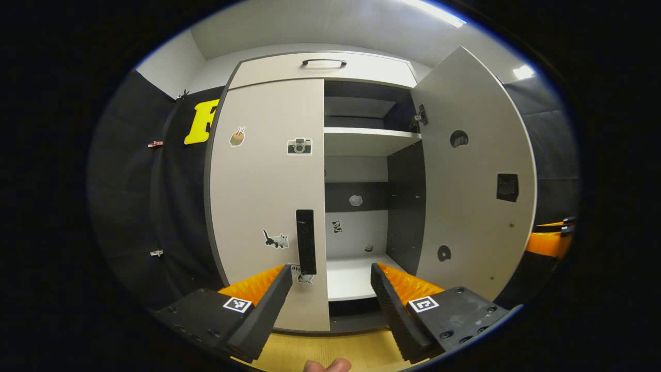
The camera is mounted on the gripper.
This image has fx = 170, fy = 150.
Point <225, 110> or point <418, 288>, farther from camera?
point <225, 110>
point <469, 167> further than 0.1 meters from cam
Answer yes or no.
yes
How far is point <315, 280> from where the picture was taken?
0.317 meters
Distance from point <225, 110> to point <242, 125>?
0.081 meters
